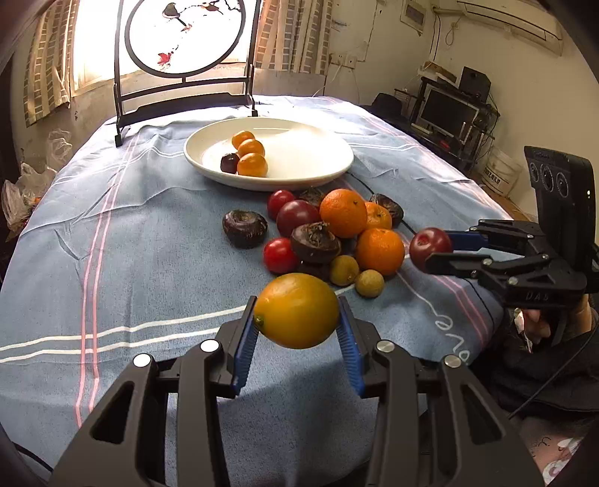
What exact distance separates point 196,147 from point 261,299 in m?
0.302

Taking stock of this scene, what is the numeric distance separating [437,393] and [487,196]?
575 millimetres

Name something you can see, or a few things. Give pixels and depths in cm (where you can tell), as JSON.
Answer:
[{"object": "monitor", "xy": [446, 109], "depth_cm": 114.2}, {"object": "yellow-orange lemon", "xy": [297, 310], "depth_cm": 9.3}, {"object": "white plate", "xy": [311, 157], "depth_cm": 35.2}, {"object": "plum", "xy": [429, 244], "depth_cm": 15.8}, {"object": "round painted screen", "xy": [185, 38]}]

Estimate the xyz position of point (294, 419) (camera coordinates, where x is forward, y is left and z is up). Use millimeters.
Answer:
(98, 2, -93)

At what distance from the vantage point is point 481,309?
0.562ft

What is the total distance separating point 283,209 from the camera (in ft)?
0.672

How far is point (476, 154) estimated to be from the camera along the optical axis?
3.427 ft

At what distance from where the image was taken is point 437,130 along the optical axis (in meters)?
1.274

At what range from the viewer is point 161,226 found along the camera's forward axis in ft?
0.689

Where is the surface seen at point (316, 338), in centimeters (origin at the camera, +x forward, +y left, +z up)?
(9.4, -0.9, -4.0)

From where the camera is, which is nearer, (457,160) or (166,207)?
(166,207)

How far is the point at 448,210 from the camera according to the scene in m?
0.304

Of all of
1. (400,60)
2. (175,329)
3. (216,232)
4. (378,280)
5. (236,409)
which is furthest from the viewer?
(400,60)

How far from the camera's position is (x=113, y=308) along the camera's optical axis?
14.0 cm

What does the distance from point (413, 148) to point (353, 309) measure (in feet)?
1.673

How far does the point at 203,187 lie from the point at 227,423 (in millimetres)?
251

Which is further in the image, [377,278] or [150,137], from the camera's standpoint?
[150,137]

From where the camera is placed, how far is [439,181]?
404mm
